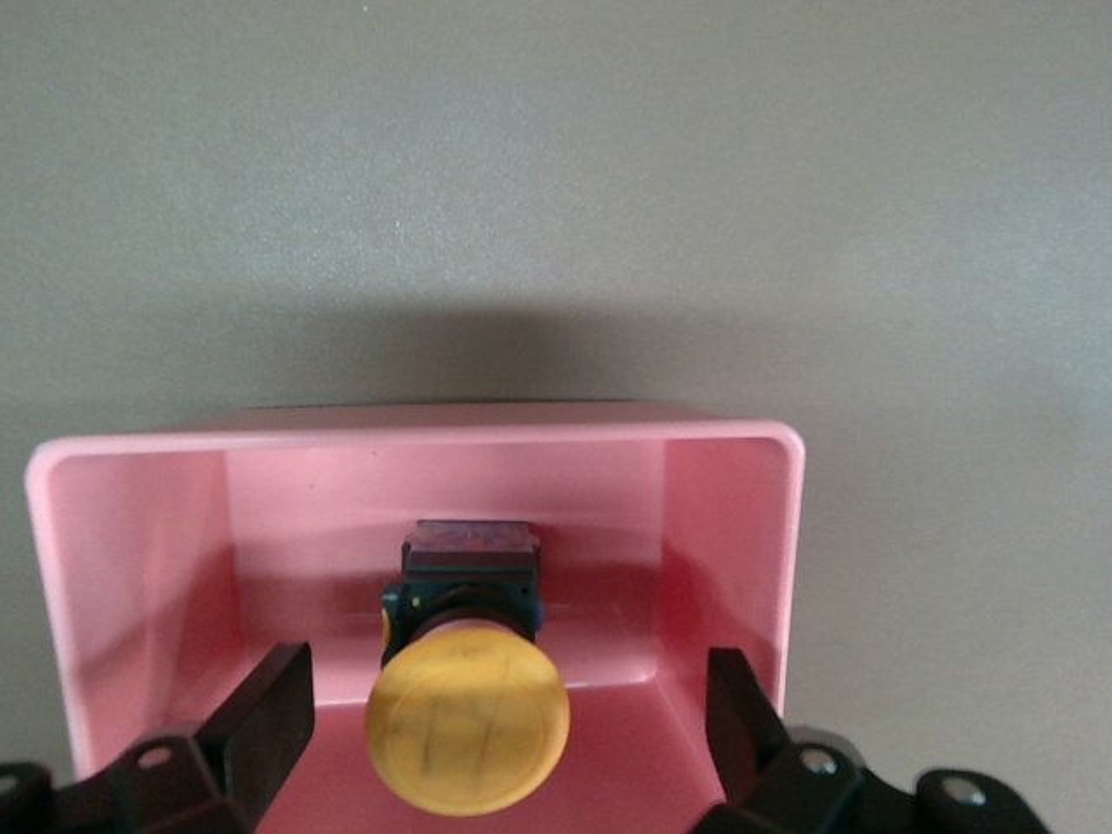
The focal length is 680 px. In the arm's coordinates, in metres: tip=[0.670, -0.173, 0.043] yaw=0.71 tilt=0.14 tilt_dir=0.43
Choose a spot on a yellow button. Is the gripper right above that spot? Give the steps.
Yellow button: pixel (466, 716)
Where the gripper would land: (516, 664)
Offset right in the image ~ -0.011 m
Offset up in the image ~ 0.011 m (as if seen from straight overhead; perspective puts the point's pixel below the landing spot)
Image right, in the arm's axes = (cos(yaw), sin(yaw)) = (cos(0.71), sin(0.71)) = (0.758, 0.652)
Image up, in the arm's axes = (-sin(yaw), cos(yaw)) = (-0.652, 0.758)
Move = offset right * image right + offset up * image up = -0.011 * (0.758, 0.652) + 0.011 * (-0.652, 0.758) = (-0.016, 0.001) m
Target = tip + move = (0.670, -0.173) + (-0.016, 0.001) = (0.654, -0.172) m
Distance to move = sqrt((-0.016)**2 + 0.001**2) = 0.016 m
Lined up (within 0.02 m)? 0.016 < 0.02, so yes
